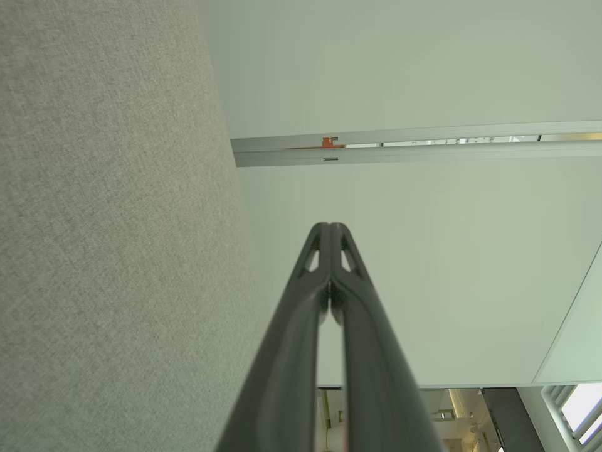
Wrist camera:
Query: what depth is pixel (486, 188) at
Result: 719mm
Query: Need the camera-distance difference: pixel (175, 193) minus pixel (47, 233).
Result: 109mm
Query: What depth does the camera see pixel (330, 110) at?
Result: 668mm
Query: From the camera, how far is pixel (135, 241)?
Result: 219mm
